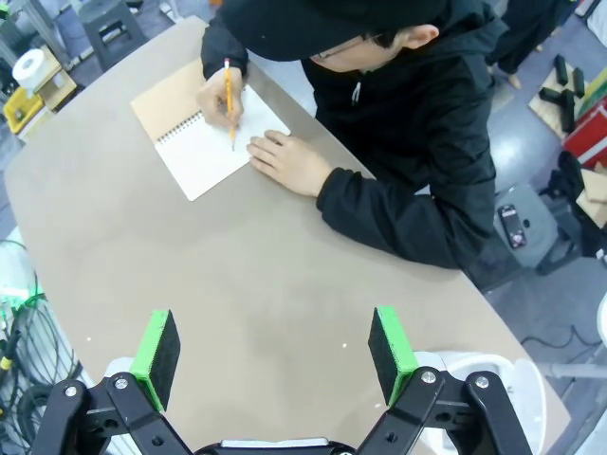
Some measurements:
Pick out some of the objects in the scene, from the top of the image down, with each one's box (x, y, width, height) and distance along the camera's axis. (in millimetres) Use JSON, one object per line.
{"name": "gray stool", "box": [78, 0, 69, 71], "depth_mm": 1354}
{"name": "spiral notebook", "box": [131, 60, 159, 141], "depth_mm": 571}
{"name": "gray stool", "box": [494, 185, 65, 83], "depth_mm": 1036}
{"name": "black smartphone", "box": [498, 205, 28, 44], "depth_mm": 1035}
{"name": "white plastic container", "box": [420, 352, 126, 103], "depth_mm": 317}

